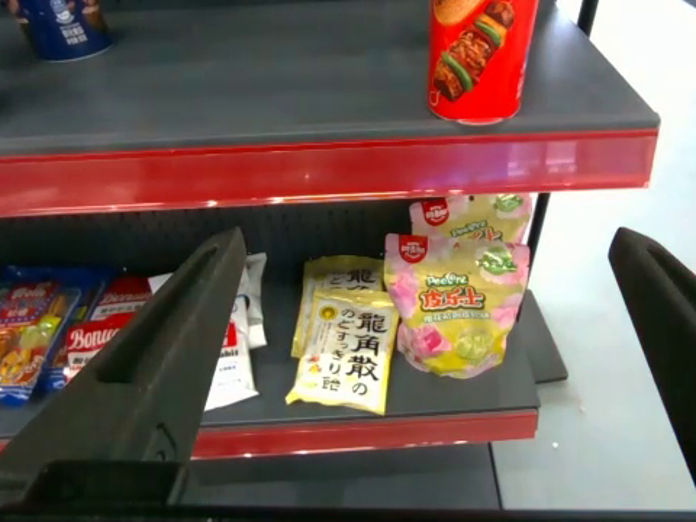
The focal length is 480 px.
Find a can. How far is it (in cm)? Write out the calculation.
Position in the image: (482, 29)
Endpoints: (429, 62), (525, 62)
Size in the image = 525 - 429 = 96 px
Real size: about 6.0 cm
Distance from the camera = focal length * real size / size in the image = 480 * 6.0 / 96 = 30.0 cm
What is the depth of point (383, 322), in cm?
71.4
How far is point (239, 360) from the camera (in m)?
0.664
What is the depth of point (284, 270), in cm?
81.9
